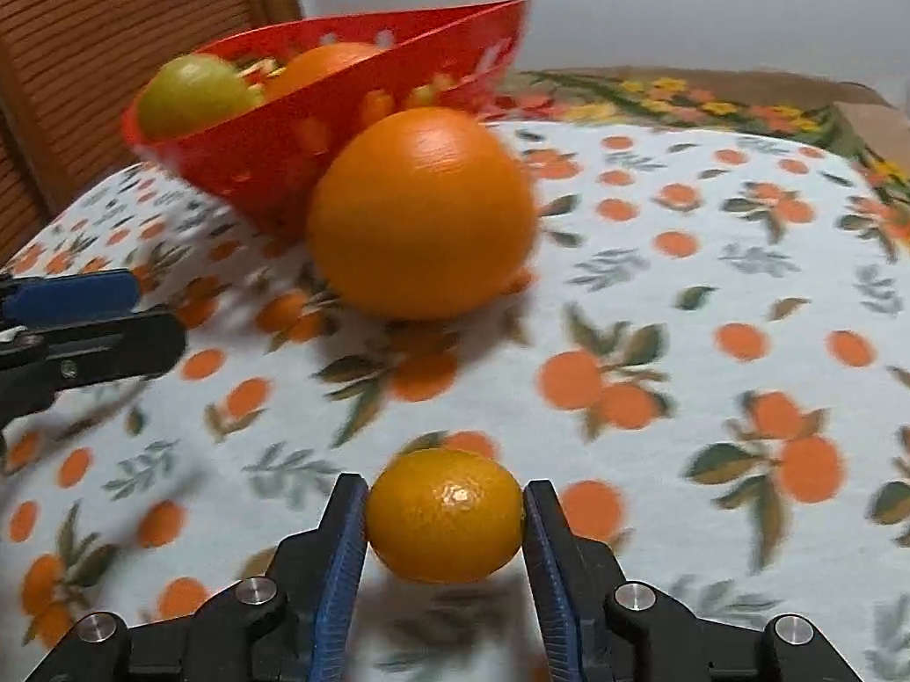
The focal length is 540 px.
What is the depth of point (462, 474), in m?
0.110
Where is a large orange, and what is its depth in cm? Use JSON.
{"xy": [423, 213], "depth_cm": 17.1}
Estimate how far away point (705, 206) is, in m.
0.254
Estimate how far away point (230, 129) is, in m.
0.189
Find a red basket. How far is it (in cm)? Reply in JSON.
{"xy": [458, 32], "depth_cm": 19.0}
